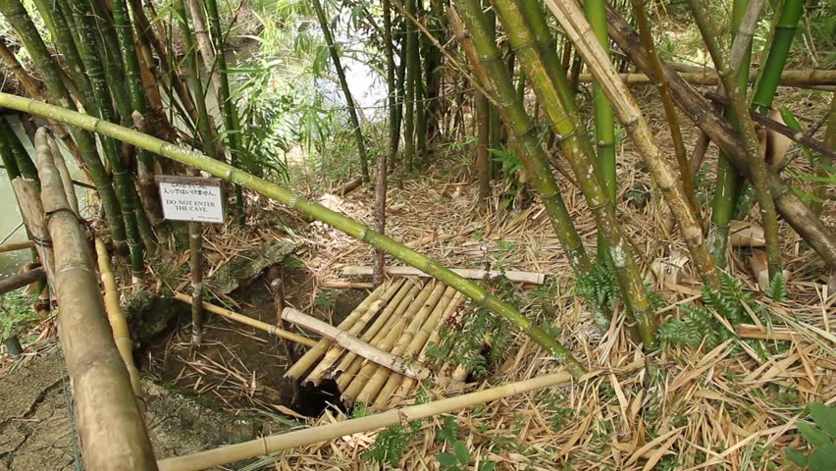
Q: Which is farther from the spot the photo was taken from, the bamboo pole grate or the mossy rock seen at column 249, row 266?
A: Farther: the mossy rock
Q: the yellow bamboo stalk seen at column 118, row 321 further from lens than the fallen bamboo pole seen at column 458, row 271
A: no
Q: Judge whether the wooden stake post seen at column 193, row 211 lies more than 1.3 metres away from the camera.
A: yes
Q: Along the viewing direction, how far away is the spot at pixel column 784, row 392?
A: 1.69 metres, roughly.
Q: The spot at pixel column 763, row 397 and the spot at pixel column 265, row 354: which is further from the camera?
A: My answer is the spot at pixel column 265, row 354.
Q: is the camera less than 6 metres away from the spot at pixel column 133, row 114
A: yes
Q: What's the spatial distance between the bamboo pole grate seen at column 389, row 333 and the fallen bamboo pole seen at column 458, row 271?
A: ~0.47 metres
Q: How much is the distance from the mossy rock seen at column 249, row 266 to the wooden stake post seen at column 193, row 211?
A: Just about 0.87 metres.
